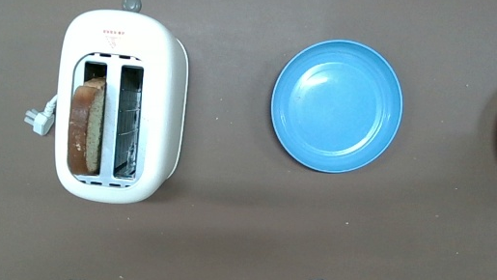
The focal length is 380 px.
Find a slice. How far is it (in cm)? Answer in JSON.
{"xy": [85, 118], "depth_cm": 37.7}
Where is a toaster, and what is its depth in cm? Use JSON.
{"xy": [124, 48], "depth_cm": 40.8}
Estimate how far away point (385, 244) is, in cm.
60.7
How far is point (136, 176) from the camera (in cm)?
43.0
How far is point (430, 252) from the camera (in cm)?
60.9
